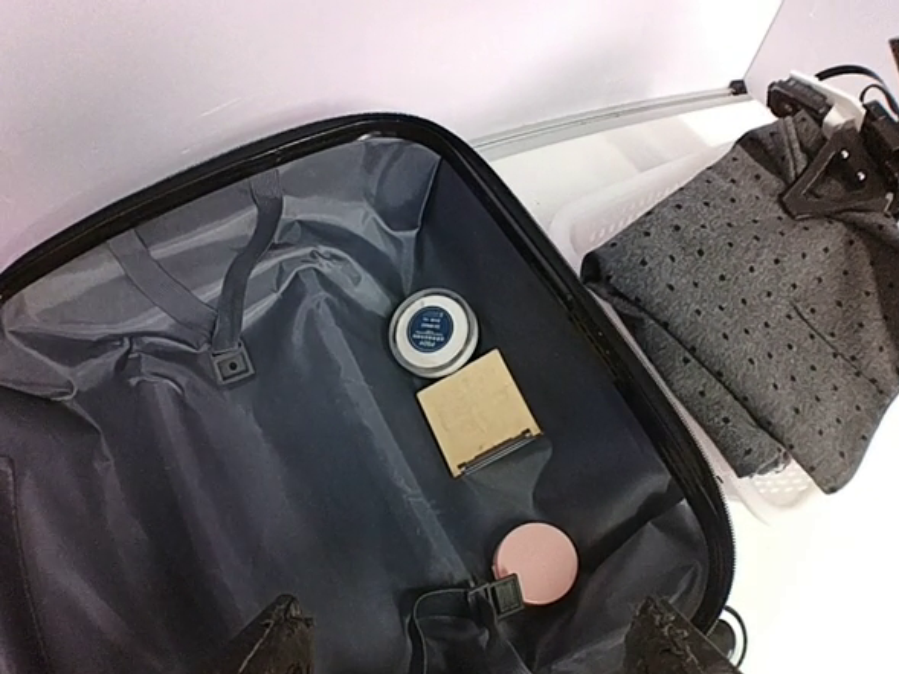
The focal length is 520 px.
How far am I from the tan square box located at x=483, y=412, measured at the fingertips in cm? Round it.

About 26cm

Is it a move to the right to line the TCP up with the pink round compact located at x=534, y=561?

Yes

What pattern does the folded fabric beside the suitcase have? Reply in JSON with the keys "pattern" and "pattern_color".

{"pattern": "dots", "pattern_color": "black"}

Measure the sideways offset of the round tin located at x=434, y=331 from the jaws. Measure in cm. Round it.

Left: 3cm

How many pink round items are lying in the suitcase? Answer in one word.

One

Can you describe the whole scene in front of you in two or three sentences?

I'm looking down into an open suitcase with a dark, shiny lining, straps and buckles, which holds a few small items: a round container with a blue label, a tan square case and a pink round item. To the right, a grey piece of fabric lies in a white basket, with part of a black mechanical gripper above it. The surroundings are mostly white.

